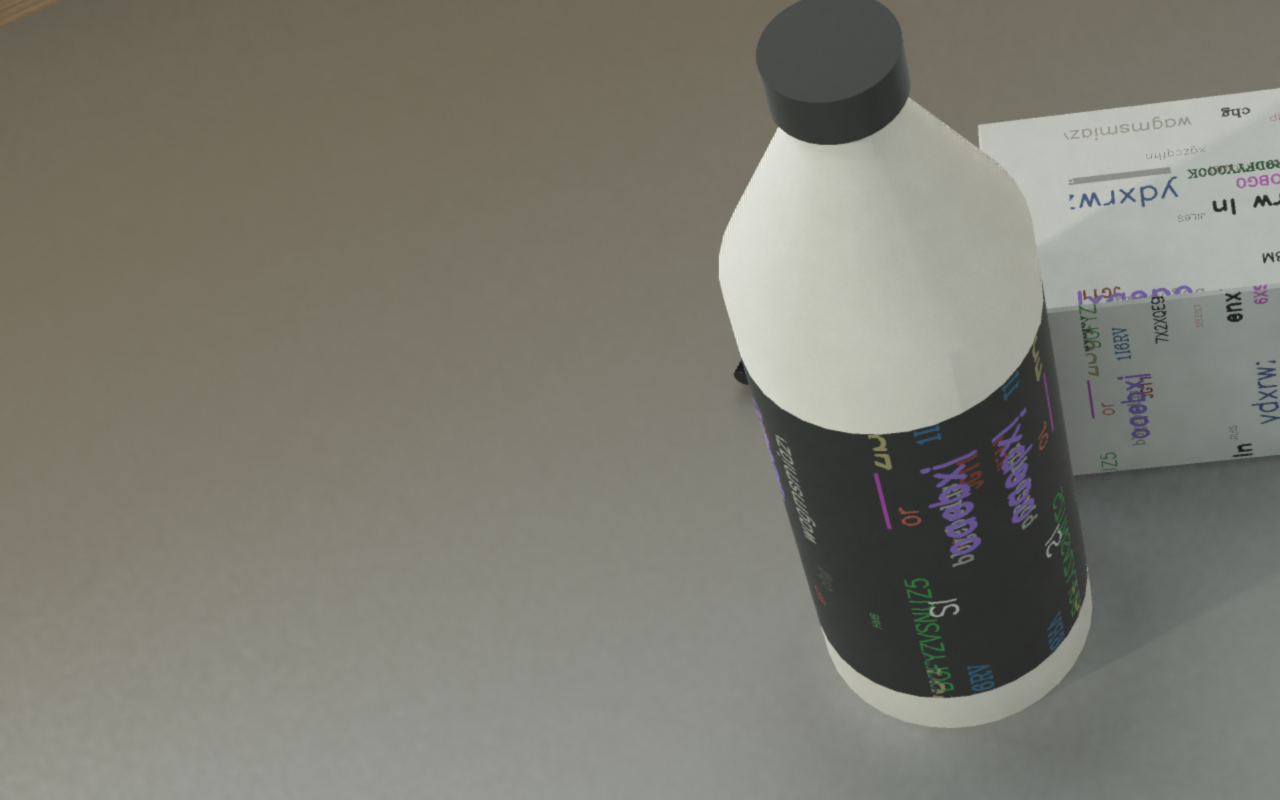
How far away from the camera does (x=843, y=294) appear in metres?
0.628

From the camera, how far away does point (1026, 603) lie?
71.8 cm

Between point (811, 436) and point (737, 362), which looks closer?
point (811, 436)

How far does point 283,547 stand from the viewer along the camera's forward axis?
2.724 ft

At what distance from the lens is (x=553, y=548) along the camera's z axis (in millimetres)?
811

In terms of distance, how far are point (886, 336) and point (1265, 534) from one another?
182 mm

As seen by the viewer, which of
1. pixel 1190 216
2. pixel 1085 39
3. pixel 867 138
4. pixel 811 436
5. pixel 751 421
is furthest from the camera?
pixel 1085 39

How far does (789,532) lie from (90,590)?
198 millimetres

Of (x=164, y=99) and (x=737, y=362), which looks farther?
(x=164, y=99)

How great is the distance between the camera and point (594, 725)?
775 mm

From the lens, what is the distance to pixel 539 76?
0.917 meters

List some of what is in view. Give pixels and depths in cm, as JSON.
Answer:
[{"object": "bottle", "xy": [905, 381], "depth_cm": 63.7}]

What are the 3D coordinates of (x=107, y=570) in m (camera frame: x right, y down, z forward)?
(-0.149, 0.048, 0.838)

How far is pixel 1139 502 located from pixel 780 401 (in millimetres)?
160

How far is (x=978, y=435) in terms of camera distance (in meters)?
0.660

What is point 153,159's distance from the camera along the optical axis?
3.052 feet

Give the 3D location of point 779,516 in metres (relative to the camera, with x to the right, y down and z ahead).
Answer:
(0.037, 0.031, 0.802)
